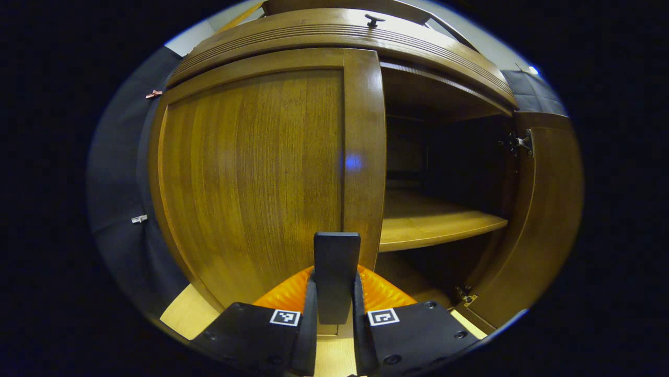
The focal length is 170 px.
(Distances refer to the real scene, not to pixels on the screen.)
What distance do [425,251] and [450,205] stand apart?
0.26m

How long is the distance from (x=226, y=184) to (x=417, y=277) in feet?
1.84

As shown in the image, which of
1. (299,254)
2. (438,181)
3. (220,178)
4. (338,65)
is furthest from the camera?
(438,181)

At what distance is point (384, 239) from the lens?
0.18 metres

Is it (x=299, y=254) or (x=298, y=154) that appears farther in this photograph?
(x=299, y=254)

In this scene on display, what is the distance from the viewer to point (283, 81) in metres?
0.12

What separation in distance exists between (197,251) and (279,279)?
0.12m

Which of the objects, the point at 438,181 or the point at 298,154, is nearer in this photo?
the point at 298,154

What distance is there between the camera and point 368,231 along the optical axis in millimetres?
150

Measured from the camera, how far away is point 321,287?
11.3 centimetres

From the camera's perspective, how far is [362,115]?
128 millimetres

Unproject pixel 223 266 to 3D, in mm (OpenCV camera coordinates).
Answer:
(-140, 109, 160)

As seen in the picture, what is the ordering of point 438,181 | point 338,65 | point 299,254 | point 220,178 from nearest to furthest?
point 338,65
point 220,178
point 299,254
point 438,181

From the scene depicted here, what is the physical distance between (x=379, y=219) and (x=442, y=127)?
0.41m

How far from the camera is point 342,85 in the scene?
0.12 m

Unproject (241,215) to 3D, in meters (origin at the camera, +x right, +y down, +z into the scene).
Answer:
(-0.092, 0.028, 0.149)

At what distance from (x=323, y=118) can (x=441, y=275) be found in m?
0.52

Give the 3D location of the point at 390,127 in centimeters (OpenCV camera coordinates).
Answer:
(18.1, -22.7, 47.0)

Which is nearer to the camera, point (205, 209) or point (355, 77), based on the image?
point (355, 77)

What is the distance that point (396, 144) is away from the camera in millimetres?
484

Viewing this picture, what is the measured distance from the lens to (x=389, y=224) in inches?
8.72

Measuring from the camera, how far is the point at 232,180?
0.14 m

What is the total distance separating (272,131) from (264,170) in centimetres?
4.0
